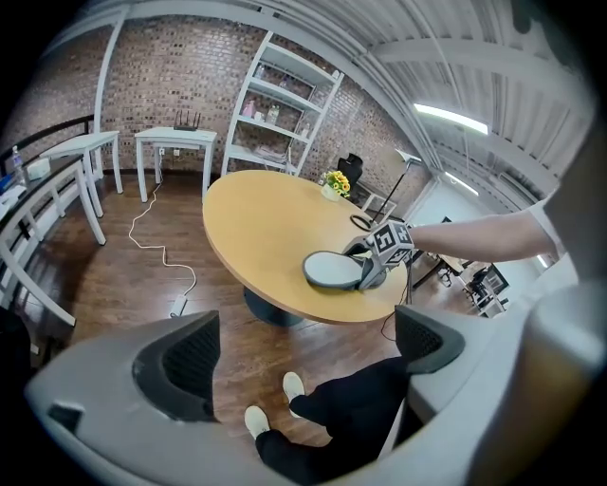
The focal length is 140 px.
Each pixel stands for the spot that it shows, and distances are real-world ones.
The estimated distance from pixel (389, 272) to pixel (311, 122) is 2.75 metres.
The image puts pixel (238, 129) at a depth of 1.80 metres.
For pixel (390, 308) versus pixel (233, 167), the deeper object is pixel (233, 167).
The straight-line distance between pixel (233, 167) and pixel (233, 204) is 2.32 metres.
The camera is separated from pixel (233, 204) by 0.46 metres.
